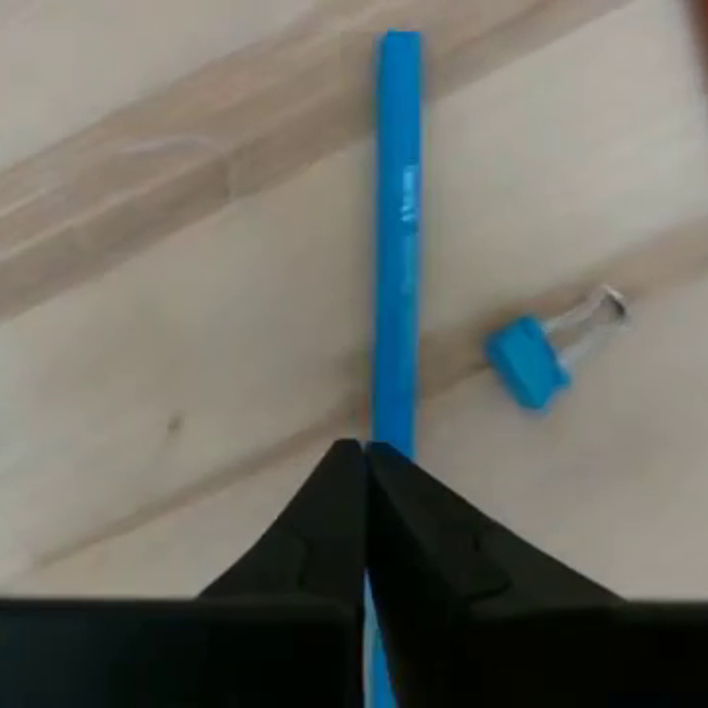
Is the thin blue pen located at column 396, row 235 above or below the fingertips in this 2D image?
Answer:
above
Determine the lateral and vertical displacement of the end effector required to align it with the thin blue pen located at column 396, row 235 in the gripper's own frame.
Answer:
right by 0.6 cm and up by 3.7 cm
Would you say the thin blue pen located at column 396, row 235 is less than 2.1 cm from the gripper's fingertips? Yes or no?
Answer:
no
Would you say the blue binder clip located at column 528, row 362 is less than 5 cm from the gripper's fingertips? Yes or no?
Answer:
yes
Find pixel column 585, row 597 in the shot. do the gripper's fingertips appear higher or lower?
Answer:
higher
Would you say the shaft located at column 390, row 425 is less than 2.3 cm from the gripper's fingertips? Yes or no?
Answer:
yes
